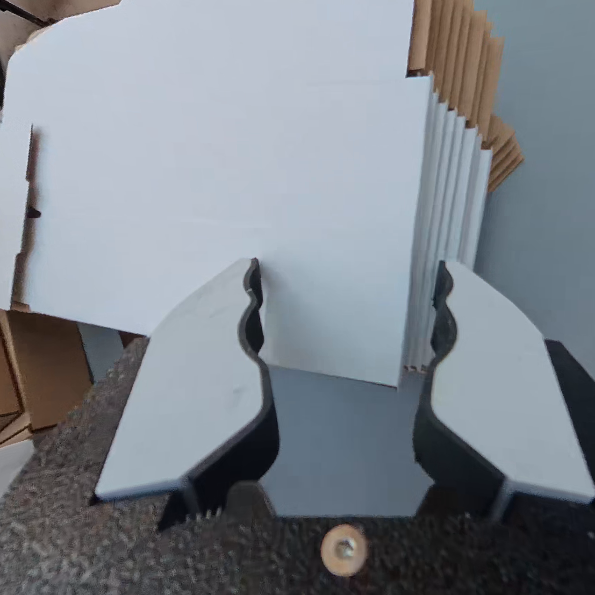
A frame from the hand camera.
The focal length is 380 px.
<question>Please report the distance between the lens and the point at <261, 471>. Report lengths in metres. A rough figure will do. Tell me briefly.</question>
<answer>Roughly 0.08 m.</answer>
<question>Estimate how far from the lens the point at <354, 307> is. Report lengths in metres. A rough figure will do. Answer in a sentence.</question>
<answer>The depth is 0.12 m.</answer>
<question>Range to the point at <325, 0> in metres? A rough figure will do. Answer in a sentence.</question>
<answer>The camera is 0.13 m from the point at <325, 0>.</answer>
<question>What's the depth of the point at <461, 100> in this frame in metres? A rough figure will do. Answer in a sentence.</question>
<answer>It's roughly 0.14 m from the lens.</answer>
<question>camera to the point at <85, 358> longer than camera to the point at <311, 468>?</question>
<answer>Yep</answer>
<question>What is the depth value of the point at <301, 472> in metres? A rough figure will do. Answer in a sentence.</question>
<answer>The point at <301, 472> sits about 0.23 m away.</answer>
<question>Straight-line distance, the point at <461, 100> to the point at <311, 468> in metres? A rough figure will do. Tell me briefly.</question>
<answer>Roughly 0.21 m in a straight line.</answer>
